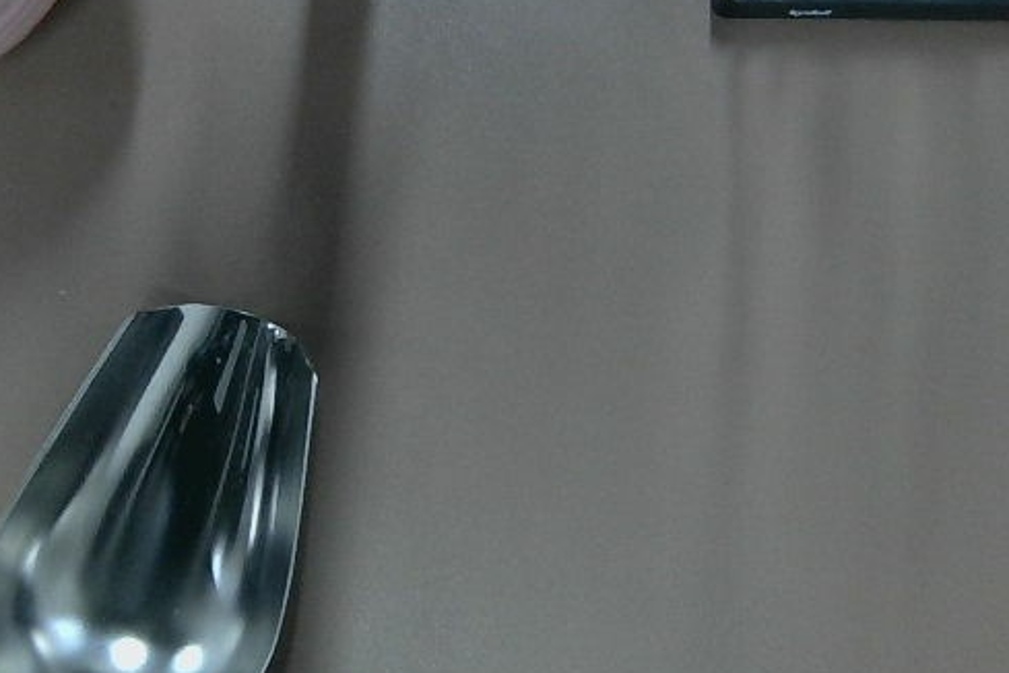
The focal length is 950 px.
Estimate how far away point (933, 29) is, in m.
0.363
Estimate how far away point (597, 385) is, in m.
0.350
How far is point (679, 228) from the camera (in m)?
0.356
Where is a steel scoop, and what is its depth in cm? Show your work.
Pixel: (149, 539)
Endpoints: (33, 467), (287, 614)
Size in the image = sqrt((287 - 33)^2 + (614 - 467)^2) = 293 px
Real size ≈ 9.8 cm
Distance from the camera = focal length * real size / size in the image = 950 * 9.8 / 293 = 31.8 cm
